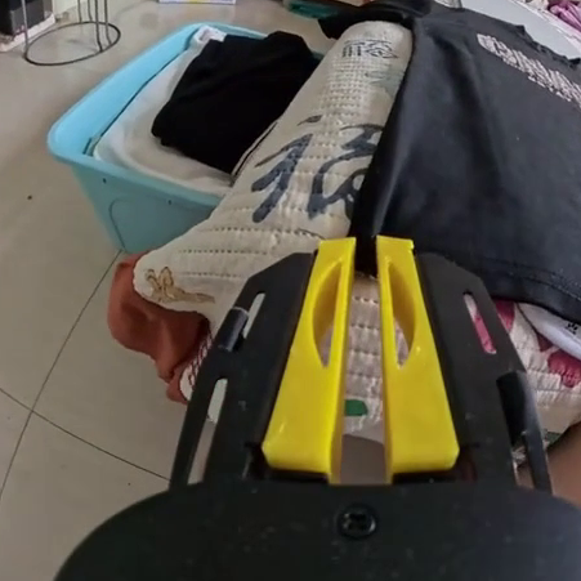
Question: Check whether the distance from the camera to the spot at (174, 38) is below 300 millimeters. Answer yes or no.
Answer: no

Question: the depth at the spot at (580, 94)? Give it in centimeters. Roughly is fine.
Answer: 38 centimeters

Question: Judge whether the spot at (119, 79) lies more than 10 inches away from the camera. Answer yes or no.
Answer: yes

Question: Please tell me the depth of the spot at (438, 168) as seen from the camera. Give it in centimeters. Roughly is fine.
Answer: 19 centimeters

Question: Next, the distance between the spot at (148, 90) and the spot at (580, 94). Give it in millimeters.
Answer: 757 millimeters

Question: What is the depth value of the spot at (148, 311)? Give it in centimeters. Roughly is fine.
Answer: 29 centimeters

